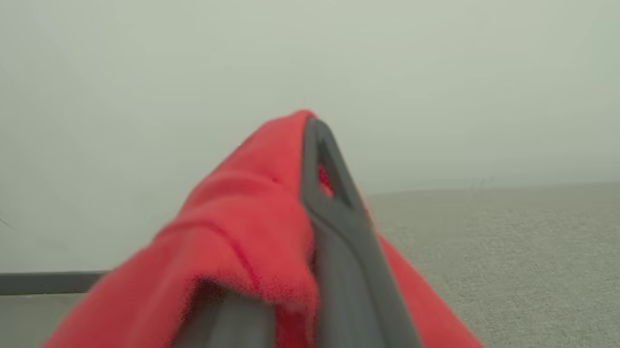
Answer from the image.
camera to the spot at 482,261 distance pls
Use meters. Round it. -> 0.44 meters
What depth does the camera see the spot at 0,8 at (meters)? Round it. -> 0.68 meters
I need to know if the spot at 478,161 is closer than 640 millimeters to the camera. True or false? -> false
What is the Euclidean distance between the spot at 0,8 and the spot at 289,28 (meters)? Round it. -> 0.42 meters
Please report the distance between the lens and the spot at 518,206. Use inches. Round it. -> 20 inches
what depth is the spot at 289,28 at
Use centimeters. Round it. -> 71 centimeters
